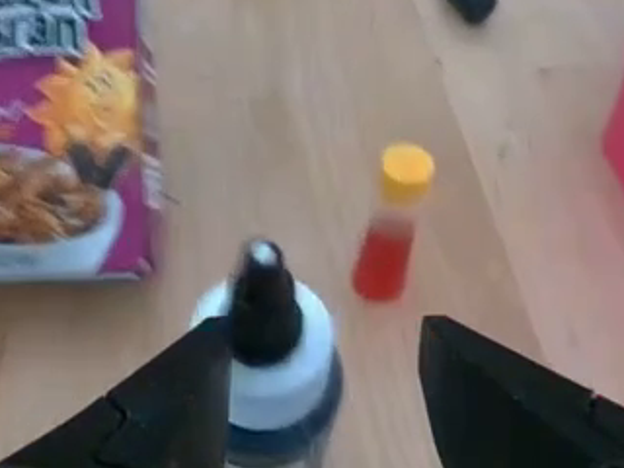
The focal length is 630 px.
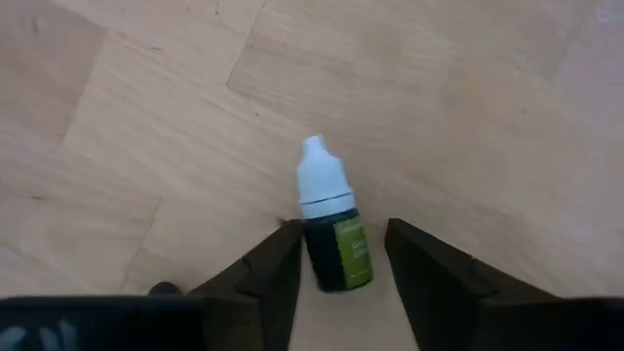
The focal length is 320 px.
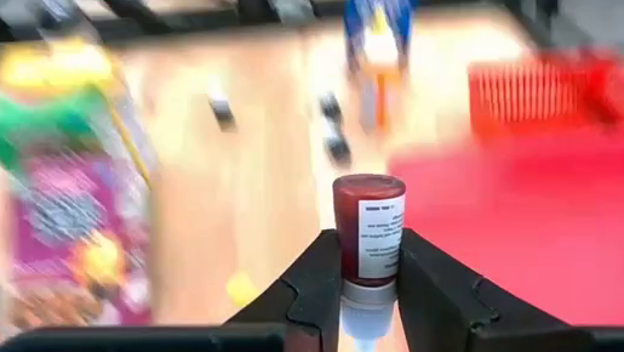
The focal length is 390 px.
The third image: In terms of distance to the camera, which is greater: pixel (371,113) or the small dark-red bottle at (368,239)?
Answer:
Pixel (371,113)
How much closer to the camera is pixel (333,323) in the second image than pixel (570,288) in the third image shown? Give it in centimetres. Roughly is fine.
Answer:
18 centimeters
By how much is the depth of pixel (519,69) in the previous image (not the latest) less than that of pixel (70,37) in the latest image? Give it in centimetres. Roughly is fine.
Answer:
31 centimeters
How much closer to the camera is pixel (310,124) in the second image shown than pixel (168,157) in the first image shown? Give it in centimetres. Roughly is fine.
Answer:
17 centimeters
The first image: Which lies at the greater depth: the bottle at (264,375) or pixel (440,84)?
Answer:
Pixel (440,84)
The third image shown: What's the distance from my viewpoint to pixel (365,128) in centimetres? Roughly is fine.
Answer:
42 centimeters
